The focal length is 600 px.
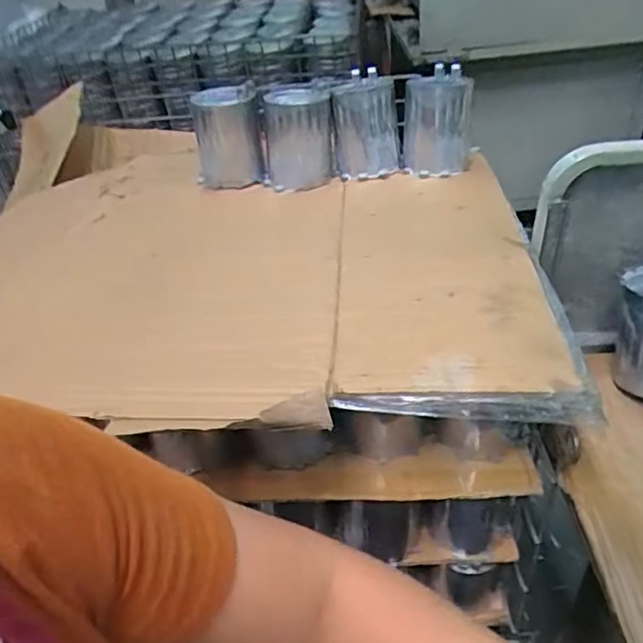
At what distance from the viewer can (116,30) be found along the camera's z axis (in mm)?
2064

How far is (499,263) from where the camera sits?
2.068 feet

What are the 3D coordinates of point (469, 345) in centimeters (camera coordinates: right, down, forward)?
(13.0, 2.1, 53.1)

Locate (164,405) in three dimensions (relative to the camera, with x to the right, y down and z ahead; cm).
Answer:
(-12.8, 6.8, 49.0)

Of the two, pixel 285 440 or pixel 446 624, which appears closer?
pixel 446 624

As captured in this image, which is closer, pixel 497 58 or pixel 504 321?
pixel 504 321

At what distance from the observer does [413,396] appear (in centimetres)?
48.4

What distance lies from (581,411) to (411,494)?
0.181 m

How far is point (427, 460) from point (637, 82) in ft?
5.854

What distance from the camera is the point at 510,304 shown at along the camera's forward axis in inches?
22.57

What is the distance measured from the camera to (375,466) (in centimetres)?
59.5

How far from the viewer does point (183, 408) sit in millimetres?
484

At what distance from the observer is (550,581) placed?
1.272 meters

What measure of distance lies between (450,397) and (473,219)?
0.975ft

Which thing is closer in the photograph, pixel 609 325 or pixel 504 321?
pixel 504 321

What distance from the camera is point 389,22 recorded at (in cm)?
227.0

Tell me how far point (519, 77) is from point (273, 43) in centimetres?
74.5

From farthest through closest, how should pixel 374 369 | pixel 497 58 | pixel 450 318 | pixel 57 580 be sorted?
pixel 497 58 → pixel 450 318 → pixel 374 369 → pixel 57 580

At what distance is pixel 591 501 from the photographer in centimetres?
52.7

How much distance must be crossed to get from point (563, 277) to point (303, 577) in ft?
1.560

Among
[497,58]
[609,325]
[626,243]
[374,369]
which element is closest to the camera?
[374,369]

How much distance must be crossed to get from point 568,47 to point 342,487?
164.8 centimetres

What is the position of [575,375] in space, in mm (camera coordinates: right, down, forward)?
(205, 44, 485)
